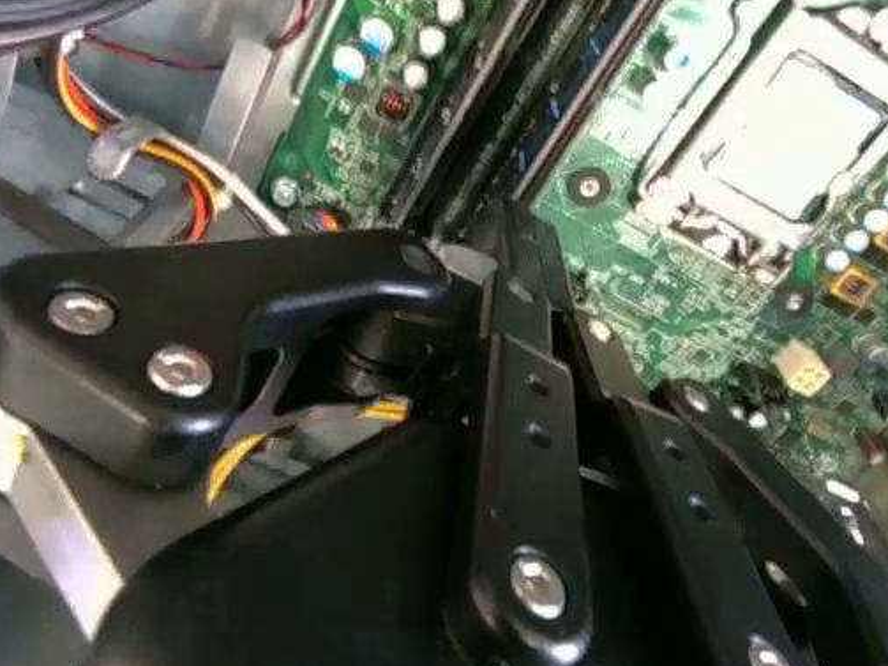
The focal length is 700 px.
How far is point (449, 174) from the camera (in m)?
0.186
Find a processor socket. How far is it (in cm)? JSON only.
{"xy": [784, 136], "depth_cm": 18.2}
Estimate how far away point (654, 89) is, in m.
0.180
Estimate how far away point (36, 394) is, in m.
0.069
